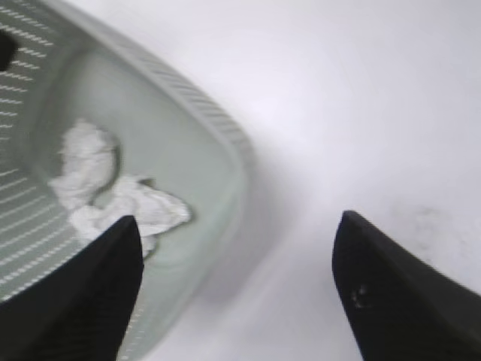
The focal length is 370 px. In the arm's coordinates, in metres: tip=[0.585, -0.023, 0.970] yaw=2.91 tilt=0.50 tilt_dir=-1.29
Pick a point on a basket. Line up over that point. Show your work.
Basket: at (74, 69)
Going straight down, the gripper lands at: (291, 198)
Offset right in the image: about -0.183 m
Offset up in the image: about 0.109 m
Image right, in the arm's axes = (cos(yaw), sin(yaw)) = (cos(2.91), sin(2.91)) = (-0.973, 0.230)
Image up, in the arm's axes = (-sin(yaw), cos(yaw)) = (-0.230, -0.973)
Move = offset right * image right + offset up * image up = -0.183 * (-0.973, 0.230) + 0.109 * (-0.230, -0.973) = (0.153, -0.148) m
Goal = tip + move = (0.585, -0.023) + (0.153, -0.148) = (0.738, -0.171) m
Distance to move = sqrt(0.153^2 + (-0.148)^2) = 0.213 m
Lined up before the move (within 0.02 m)? 0.213 >= 0.02, so no
